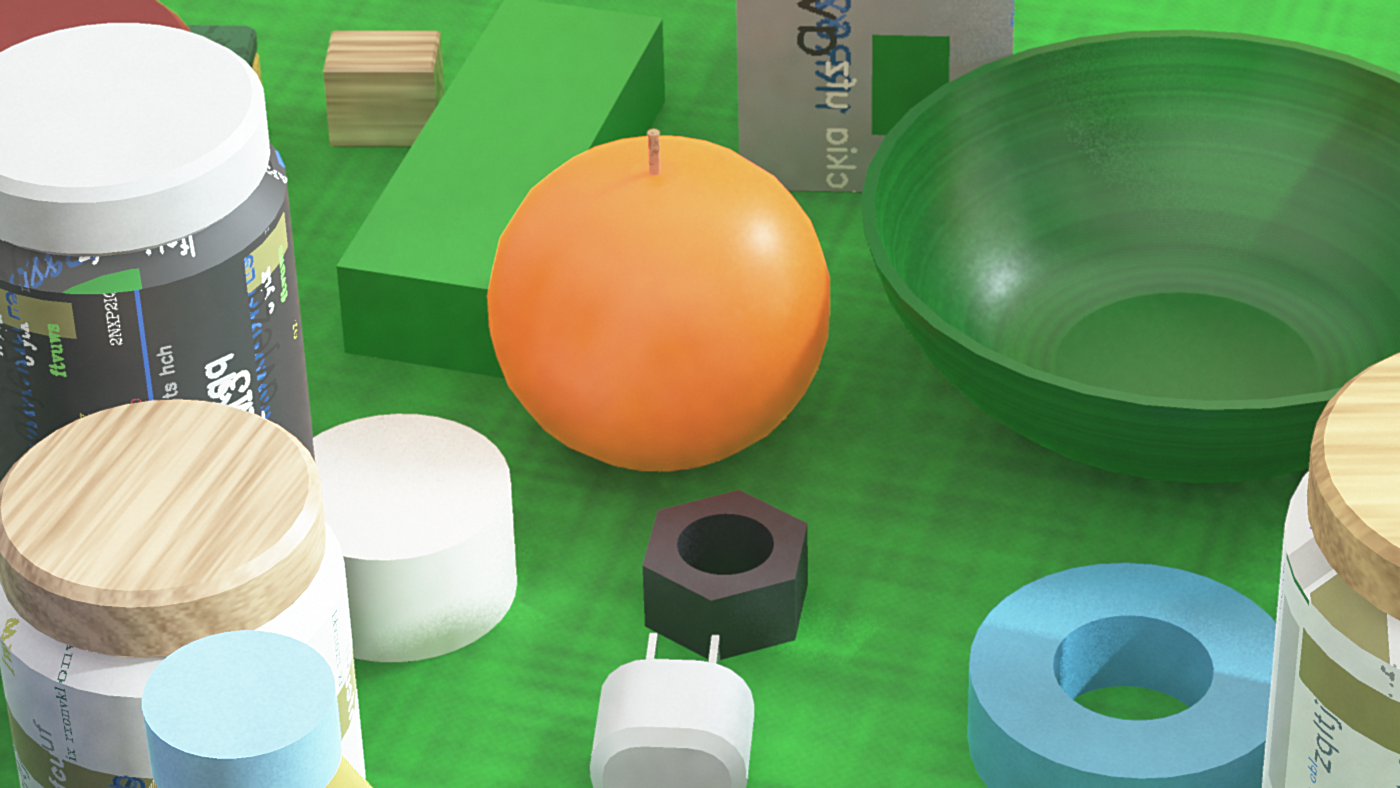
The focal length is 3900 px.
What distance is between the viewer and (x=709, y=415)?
82.9 cm

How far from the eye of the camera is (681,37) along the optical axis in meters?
1.008

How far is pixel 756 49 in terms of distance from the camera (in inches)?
36.46

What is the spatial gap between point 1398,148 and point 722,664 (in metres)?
0.211

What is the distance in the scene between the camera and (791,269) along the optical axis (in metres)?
0.832

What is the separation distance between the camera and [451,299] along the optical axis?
88.3 centimetres

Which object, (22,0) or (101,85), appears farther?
(22,0)

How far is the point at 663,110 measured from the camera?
981 mm

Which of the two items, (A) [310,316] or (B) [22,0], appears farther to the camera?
(A) [310,316]

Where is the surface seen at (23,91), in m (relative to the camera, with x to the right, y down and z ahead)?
(-0.124, -0.056, 0.717)

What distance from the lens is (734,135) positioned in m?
0.971

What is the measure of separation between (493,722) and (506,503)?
47 mm

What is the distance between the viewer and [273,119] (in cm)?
98.1

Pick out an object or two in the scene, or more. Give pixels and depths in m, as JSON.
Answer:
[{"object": "charger", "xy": [673, 725], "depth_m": 0.759}, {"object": "bowl", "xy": [1149, 244], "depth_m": 0.915}]

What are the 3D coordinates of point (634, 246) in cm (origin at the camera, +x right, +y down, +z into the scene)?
(-1.4, -3.1, 82.1)

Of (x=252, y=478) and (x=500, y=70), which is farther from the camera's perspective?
(x=500, y=70)

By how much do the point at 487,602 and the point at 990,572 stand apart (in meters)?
0.108

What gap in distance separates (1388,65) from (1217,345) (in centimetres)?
13.7
